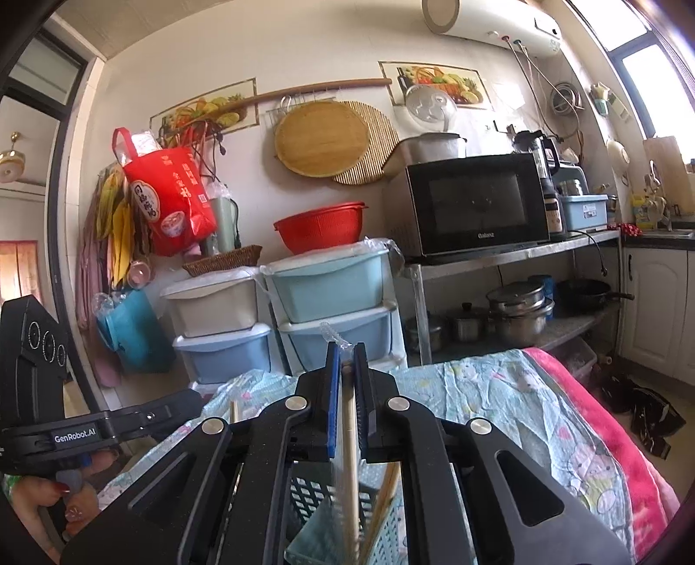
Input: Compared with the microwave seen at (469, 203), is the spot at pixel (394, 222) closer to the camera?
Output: No.
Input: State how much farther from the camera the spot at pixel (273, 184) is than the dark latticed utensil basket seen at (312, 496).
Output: Approximately 792 millimetres.
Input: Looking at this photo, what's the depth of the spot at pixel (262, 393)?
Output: Depth: 567 millimetres.
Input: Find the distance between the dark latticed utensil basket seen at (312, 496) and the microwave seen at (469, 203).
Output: Just about 703 millimetres.
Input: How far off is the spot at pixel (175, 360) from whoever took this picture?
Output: It's about 992 millimetres away.
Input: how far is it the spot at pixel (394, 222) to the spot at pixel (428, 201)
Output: Just about 241 millimetres.
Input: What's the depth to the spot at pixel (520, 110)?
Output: It's about 1014 millimetres away.
